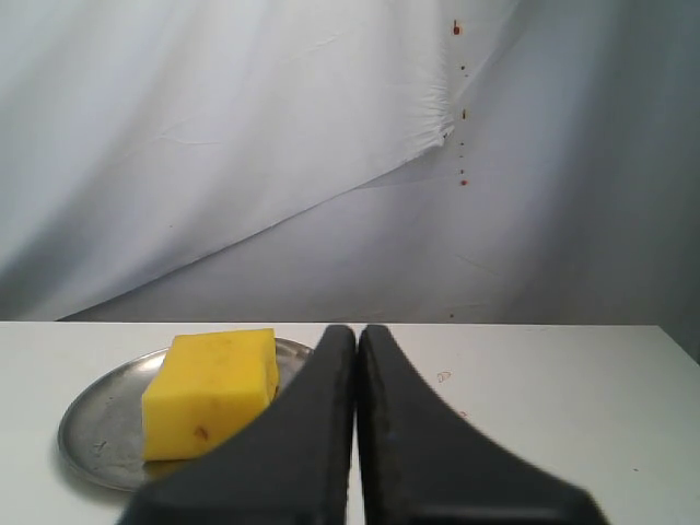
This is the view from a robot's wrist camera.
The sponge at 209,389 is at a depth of 0.46 metres.
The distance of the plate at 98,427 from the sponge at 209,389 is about 0.14 metres.
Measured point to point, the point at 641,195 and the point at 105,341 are 0.79 metres apart.
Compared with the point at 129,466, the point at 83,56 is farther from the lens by 0.29 metres.
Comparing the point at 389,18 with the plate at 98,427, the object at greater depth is the point at 389,18.
